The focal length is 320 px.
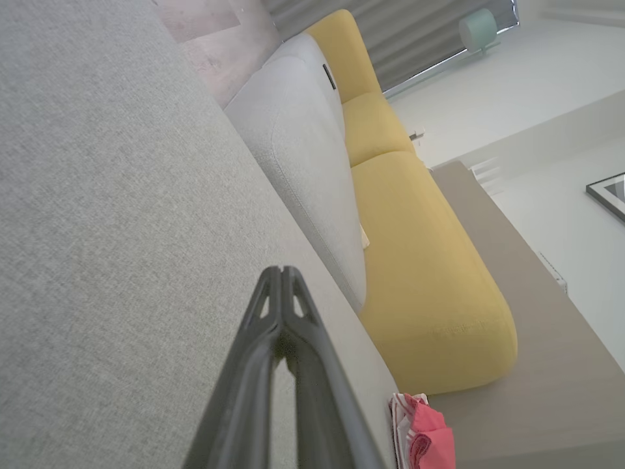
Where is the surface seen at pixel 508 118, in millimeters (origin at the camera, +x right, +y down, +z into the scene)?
(1180, -701, 2041)

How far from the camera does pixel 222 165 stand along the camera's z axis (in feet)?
0.99

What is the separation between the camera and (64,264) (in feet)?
0.43

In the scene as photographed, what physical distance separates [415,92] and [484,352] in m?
2.91

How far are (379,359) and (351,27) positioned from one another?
2.70 meters

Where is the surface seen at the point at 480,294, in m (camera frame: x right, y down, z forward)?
(0.441, 0.158, 0.872)

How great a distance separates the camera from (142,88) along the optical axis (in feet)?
0.75

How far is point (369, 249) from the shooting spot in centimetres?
116.1

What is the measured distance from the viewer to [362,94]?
274.1 centimetres

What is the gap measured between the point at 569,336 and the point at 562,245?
0.75 meters

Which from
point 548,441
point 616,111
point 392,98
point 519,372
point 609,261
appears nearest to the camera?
point 548,441

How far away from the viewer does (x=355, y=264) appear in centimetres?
86.7

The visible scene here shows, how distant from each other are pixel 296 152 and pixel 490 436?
2.924 feet

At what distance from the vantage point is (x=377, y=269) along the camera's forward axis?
1064 mm

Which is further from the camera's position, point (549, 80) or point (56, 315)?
point (549, 80)

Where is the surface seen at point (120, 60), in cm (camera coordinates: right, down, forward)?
(-13.8, -12.6, 21.8)

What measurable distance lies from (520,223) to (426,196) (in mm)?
801

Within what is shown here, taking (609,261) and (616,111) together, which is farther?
(616,111)

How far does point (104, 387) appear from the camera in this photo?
129mm

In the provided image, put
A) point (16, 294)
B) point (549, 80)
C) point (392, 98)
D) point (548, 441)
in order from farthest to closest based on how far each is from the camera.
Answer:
point (392, 98), point (549, 80), point (548, 441), point (16, 294)

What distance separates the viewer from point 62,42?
174mm

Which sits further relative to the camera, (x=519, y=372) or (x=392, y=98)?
(x=392, y=98)

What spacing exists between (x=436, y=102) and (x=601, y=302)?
198.7cm
